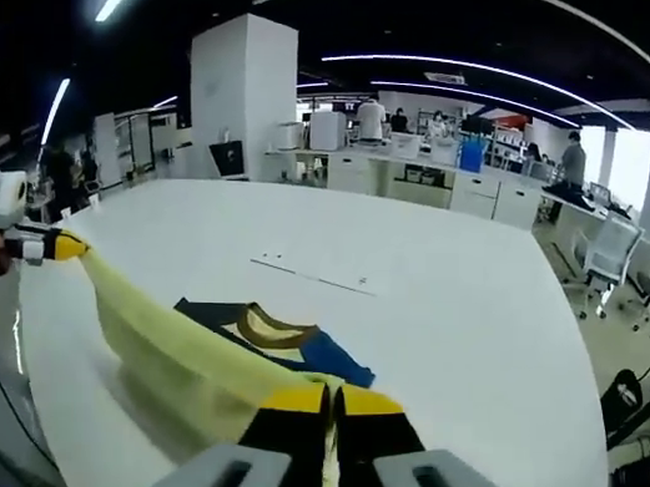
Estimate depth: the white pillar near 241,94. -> 2.50m
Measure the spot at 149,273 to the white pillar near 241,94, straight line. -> 2.69m
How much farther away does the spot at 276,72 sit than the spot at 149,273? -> 2.25m
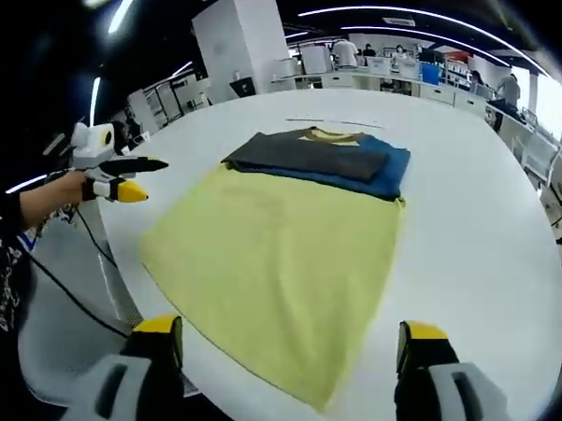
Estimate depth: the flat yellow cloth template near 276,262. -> 0.19m
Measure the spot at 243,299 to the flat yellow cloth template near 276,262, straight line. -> 0.05m
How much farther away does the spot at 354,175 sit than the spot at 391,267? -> 0.10m
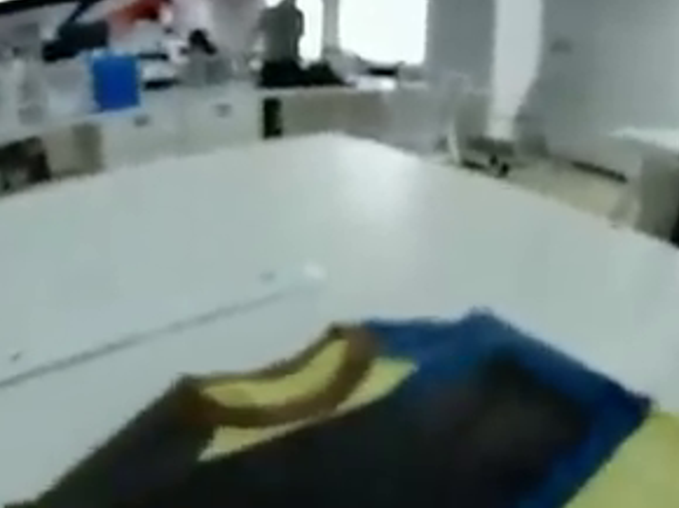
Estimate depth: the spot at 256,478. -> 0.22m
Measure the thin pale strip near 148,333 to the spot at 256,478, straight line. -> 0.17m
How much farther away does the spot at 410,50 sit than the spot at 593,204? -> 1.74m
